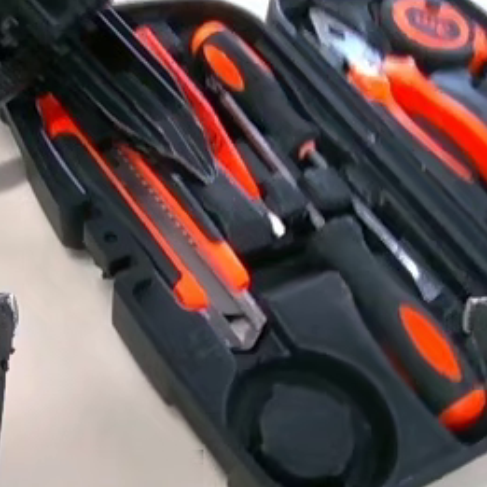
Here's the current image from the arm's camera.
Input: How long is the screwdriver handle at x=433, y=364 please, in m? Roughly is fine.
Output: Best guess, 0.09 m.
